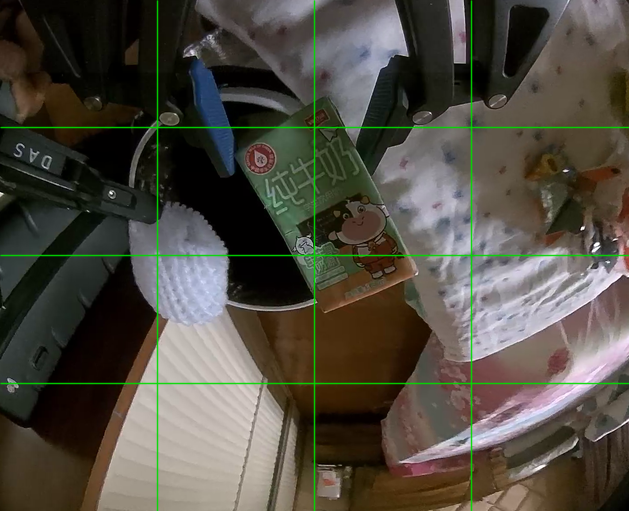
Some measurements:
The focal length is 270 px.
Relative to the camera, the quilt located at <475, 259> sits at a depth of 17.8 centimeters.
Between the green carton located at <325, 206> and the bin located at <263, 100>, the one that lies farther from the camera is the bin.
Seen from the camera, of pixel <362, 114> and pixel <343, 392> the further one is pixel <343, 392>.
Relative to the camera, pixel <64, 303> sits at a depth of 32.4 centimeters.
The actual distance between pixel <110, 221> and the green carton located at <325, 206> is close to 54.9 centimeters.
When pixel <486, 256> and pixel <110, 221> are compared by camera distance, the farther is pixel <110, 221>.
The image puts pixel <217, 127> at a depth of 8.3 centimeters.
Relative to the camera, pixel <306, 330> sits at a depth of 116.5 centimeters.
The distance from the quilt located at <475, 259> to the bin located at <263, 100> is 17.9 centimeters.
